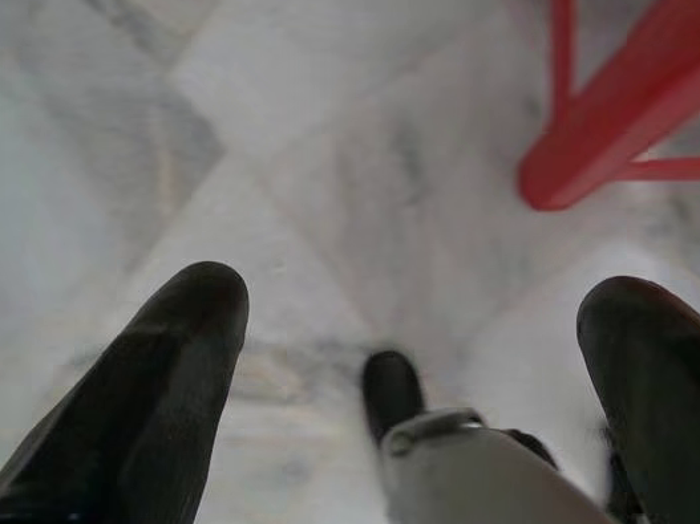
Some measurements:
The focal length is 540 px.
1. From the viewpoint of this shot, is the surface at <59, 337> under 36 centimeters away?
no
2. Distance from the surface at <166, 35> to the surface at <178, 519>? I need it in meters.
0.754 meters
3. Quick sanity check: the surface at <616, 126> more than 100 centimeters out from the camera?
no
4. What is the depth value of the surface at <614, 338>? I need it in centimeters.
8.9 centimeters
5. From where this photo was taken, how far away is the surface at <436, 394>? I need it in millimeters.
630 millimeters
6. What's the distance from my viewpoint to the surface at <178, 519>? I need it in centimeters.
7.3 centimeters
